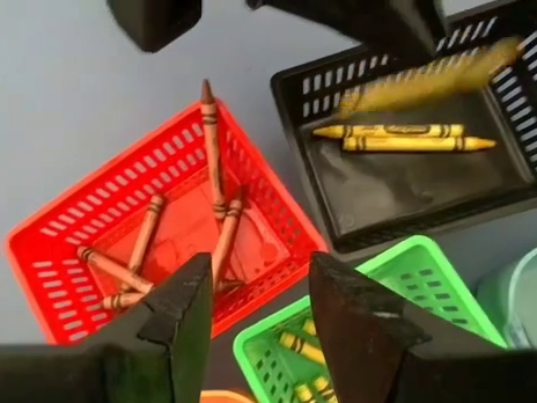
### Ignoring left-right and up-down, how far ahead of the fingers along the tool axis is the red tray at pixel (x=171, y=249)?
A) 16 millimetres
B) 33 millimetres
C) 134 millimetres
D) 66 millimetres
C) 134 millimetres

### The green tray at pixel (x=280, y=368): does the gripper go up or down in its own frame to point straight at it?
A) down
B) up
A) down

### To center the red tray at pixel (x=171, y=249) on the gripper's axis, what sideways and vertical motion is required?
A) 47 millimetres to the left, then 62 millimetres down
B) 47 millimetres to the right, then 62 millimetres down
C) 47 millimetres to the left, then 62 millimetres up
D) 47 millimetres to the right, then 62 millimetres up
A) 47 millimetres to the left, then 62 millimetres down

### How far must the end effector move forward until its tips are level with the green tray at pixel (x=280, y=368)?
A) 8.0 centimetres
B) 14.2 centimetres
A) 8.0 centimetres

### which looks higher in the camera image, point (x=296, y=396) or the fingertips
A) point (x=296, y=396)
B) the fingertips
B) the fingertips

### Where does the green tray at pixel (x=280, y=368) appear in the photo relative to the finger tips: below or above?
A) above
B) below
B) below

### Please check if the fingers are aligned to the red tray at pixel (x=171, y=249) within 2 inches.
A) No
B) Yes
A) No

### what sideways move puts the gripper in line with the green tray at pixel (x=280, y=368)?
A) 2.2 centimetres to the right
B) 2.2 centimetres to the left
A) 2.2 centimetres to the right

